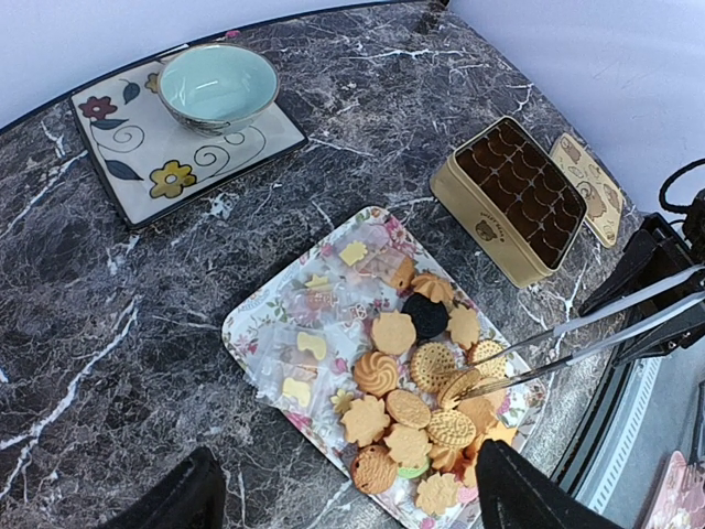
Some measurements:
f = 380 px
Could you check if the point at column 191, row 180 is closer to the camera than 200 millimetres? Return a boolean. False
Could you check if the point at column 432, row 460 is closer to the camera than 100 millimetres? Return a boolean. False
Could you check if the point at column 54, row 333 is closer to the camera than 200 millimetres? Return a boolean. False
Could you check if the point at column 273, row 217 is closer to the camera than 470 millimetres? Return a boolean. True
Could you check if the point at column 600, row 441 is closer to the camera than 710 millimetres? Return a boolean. True
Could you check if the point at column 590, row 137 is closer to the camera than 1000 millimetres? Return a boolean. True
